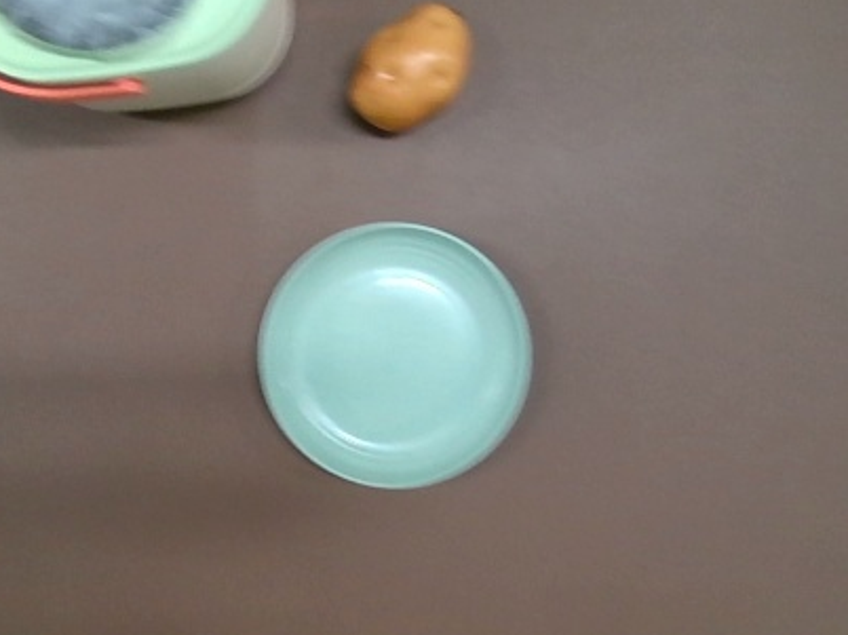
Can the hand, opened 90 mm, get around the plate? (Y/N)
Answer: N.
For my depth test, please say which of the rice cooker and the plate is the farther object.
Answer: plate
